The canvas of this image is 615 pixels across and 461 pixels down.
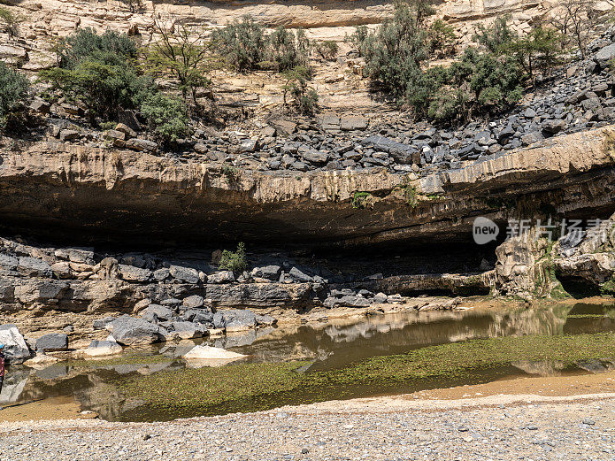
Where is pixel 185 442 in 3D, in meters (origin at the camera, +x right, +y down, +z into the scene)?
(-1.42, 2.47, 4.49)

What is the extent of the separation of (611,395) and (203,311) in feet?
41.6

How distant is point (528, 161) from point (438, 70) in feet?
38.1

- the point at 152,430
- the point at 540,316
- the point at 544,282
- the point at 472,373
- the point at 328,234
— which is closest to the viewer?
the point at 152,430

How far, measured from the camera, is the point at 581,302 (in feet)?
46.8

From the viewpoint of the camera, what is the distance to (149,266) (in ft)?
53.2

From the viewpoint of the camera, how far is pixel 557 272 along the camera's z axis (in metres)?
15.4

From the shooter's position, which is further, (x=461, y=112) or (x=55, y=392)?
(x=461, y=112)

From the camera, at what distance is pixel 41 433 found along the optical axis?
5.21m

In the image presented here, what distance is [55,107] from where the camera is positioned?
1558 cm

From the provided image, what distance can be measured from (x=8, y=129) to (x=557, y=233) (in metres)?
21.4

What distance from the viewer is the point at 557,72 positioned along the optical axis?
2070 cm

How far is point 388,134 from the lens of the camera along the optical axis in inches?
787

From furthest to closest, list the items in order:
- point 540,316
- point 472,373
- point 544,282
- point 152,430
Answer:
1. point 544,282
2. point 540,316
3. point 472,373
4. point 152,430

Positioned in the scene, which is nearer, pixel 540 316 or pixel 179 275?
pixel 540 316

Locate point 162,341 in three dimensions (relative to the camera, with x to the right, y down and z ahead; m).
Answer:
(-4.78, 3.65, 12.70)

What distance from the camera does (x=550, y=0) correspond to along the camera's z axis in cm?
2726

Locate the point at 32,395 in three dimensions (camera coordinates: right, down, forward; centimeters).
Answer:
(-529, 316, 746)

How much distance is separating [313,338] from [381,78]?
729 inches

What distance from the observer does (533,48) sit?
20.4 m

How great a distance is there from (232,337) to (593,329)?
10.6 m

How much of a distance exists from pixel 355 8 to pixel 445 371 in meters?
33.0
